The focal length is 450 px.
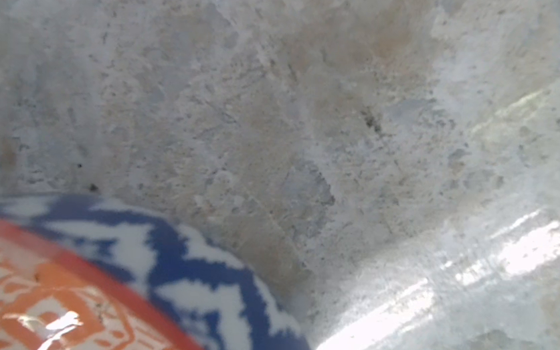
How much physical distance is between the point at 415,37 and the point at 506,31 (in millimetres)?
20

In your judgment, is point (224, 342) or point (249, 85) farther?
point (249, 85)

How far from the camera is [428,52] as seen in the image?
4.02 inches

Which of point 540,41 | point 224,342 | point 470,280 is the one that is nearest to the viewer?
point 224,342

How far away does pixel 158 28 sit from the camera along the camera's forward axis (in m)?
0.115

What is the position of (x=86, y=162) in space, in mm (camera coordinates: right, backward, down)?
(-51, -130, -3)

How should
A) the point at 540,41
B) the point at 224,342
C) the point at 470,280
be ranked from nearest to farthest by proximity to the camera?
the point at 224,342 < the point at 540,41 < the point at 470,280

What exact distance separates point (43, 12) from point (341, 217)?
3.48 inches

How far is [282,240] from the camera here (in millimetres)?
125

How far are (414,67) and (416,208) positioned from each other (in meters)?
0.034

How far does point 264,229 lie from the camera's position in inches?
4.91

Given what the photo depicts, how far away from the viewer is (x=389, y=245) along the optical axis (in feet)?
0.388

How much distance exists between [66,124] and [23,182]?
0.073 feet

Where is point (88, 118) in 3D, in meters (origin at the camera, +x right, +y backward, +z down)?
(-0.049, -0.126, -0.014)

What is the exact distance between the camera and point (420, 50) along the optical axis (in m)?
0.102

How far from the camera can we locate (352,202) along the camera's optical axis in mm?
117

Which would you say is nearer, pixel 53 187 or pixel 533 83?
pixel 533 83

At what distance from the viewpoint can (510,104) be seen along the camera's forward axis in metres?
0.101

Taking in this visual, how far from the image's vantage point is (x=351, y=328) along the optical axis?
12.8 centimetres

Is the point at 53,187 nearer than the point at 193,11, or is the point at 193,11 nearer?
the point at 193,11

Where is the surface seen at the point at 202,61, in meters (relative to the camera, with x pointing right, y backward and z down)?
(-0.018, -0.115, -0.026)

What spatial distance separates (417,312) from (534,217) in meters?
0.040
